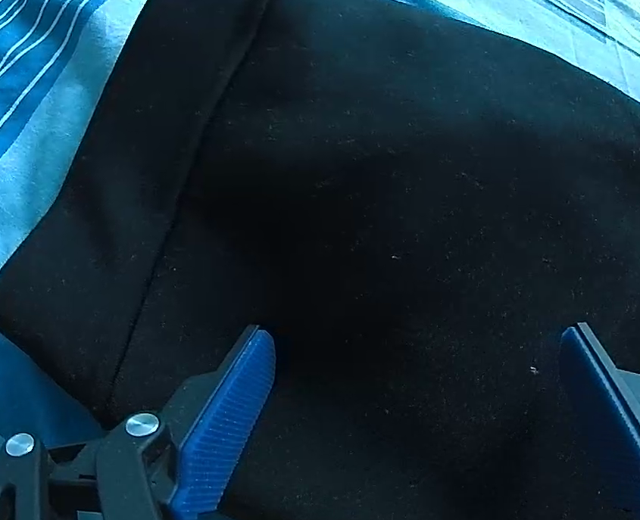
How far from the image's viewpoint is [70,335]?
10.4 centimetres

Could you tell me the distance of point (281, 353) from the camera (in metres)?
0.118

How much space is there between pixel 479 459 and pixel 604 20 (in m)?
0.260

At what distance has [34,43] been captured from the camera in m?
0.154

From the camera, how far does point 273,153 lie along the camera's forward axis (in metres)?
0.126

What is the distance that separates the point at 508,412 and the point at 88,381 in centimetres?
10.8

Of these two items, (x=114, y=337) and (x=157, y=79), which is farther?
(x=157, y=79)

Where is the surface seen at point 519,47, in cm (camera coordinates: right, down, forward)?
(7.7, -8.4, 15.8)

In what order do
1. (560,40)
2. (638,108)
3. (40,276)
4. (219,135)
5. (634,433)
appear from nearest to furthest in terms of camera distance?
1. (634,433)
2. (40,276)
3. (219,135)
4. (638,108)
5. (560,40)

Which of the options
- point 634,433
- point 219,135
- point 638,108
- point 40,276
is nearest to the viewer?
point 634,433

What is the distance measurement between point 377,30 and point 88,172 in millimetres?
106

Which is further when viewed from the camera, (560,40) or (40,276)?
(560,40)

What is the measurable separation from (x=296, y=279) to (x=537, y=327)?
0.069 meters

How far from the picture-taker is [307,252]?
12.3 cm

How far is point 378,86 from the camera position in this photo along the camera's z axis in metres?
0.138

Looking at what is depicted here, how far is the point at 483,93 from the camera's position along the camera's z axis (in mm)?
143

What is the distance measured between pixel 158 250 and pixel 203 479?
2.46 inches

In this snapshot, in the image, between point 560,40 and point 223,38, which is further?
point 560,40

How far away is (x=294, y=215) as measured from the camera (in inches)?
4.88

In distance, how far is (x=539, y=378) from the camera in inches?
4.63

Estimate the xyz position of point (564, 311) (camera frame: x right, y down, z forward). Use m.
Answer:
(0.072, 0.017, 0.125)

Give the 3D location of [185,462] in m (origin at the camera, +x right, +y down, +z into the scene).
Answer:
(-0.024, 0.035, 0.073)

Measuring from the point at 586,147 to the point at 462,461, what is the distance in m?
0.115
